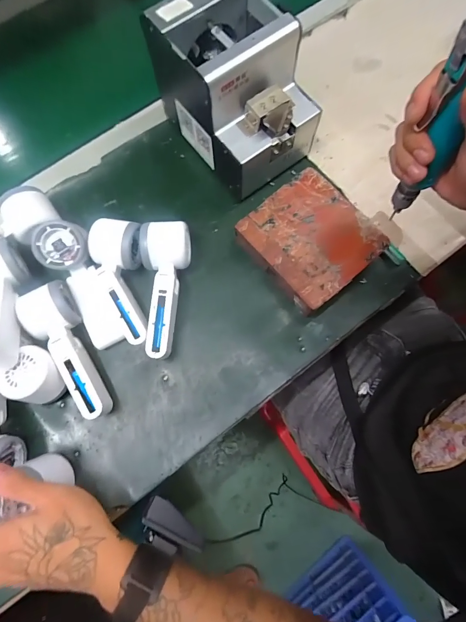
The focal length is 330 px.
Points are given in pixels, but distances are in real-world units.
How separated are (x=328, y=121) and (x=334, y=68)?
107mm

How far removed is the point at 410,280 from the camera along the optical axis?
16.76 inches

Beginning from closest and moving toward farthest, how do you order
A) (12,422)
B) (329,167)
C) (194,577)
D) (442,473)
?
(442,473) < (194,577) < (12,422) < (329,167)

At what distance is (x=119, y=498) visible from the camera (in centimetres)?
37.0

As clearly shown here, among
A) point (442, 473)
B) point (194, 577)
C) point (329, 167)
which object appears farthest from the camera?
point (329, 167)

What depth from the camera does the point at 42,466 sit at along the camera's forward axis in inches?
14.09

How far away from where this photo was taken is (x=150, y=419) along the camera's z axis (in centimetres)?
39.5

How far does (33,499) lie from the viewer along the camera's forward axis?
29.9 centimetres

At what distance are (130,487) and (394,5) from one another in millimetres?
810

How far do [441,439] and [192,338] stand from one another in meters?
0.277

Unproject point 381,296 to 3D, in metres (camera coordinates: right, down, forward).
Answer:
(0.191, -0.019, 0.426)

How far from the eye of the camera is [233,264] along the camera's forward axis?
0.432 m

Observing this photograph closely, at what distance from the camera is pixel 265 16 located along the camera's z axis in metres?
0.394

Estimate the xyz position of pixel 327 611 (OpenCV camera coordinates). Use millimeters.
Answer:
(213, 676, 748)

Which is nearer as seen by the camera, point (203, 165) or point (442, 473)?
point (442, 473)

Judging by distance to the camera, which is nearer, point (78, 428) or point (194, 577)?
point (194, 577)

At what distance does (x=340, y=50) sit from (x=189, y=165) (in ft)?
1.027

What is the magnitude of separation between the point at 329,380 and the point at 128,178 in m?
0.430

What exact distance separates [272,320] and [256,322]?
0.021m

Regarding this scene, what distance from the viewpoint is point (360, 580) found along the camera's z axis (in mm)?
756

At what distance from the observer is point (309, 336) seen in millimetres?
410

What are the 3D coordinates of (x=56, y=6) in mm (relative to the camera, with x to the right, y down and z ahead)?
(-305, -525, 574)

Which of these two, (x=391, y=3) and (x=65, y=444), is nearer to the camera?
(x=65, y=444)
